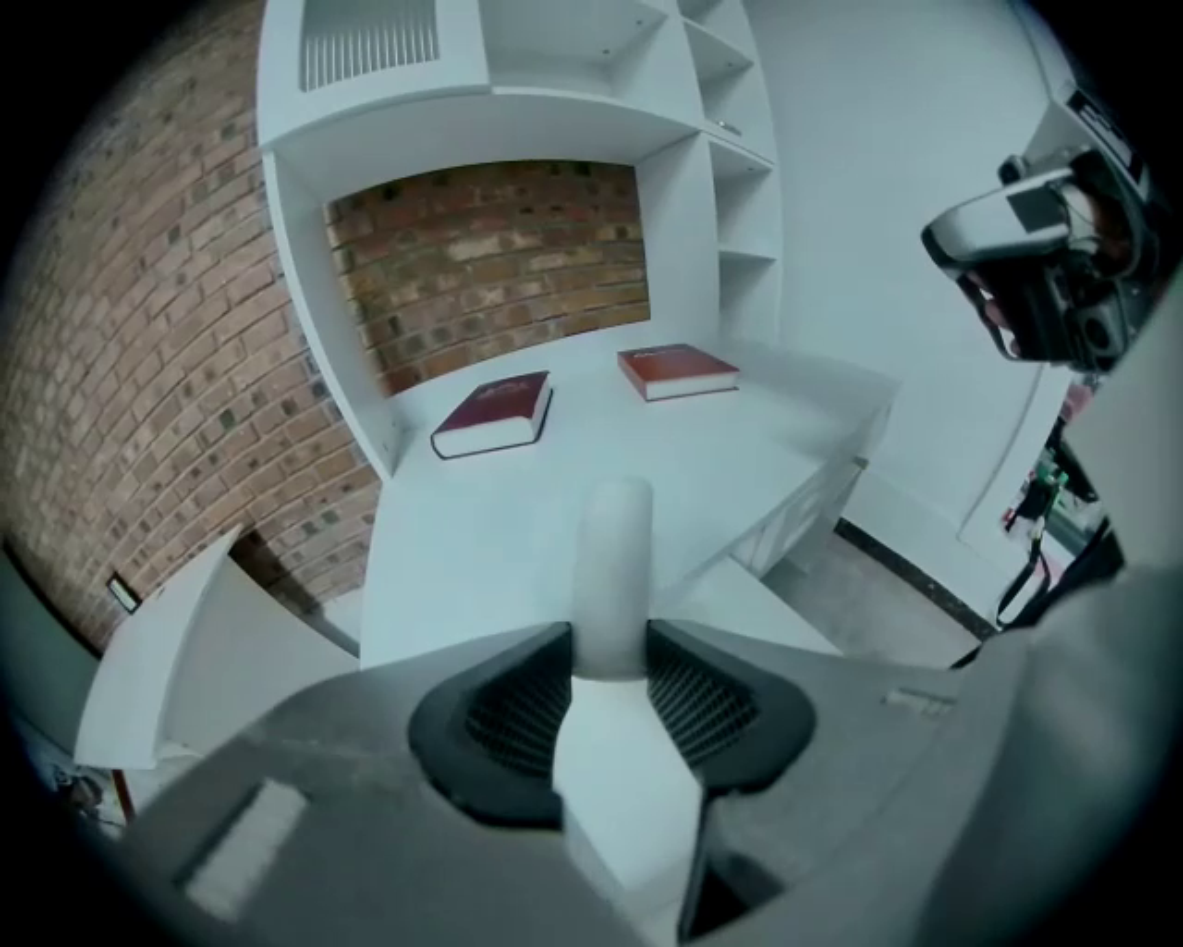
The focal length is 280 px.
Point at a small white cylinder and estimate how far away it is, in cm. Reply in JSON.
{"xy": [614, 557], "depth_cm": 11.5}
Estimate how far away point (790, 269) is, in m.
0.544
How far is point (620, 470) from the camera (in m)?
0.299
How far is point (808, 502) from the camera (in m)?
0.290
